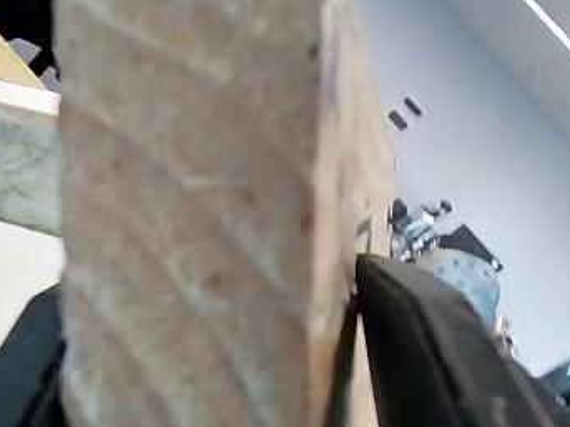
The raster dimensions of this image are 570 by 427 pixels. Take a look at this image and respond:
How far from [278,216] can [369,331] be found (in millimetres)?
33

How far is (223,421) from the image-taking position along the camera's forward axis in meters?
0.059

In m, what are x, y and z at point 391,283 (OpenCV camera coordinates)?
(0.016, 0.011, 0.079)

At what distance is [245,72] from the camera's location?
0.062m

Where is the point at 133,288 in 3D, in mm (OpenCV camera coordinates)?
(-19, 9, 61)

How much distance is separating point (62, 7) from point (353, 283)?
0.194 feet

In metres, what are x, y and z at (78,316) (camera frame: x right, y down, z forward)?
(-0.026, 0.013, 0.061)

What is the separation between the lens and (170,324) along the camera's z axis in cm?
6.0

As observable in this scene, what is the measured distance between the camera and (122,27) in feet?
0.210

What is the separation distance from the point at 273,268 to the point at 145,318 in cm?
1.7

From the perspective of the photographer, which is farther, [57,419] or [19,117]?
[19,117]

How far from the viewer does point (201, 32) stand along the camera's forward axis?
2.46 inches

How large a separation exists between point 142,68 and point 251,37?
0.015 m

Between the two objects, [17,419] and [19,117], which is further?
[19,117]

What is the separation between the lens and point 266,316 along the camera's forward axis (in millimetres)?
59

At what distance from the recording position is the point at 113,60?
6.4 cm

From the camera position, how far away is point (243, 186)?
0.199 ft

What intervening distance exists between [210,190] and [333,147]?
0.016 meters

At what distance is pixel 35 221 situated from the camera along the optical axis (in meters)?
0.080

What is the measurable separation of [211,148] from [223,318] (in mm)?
21
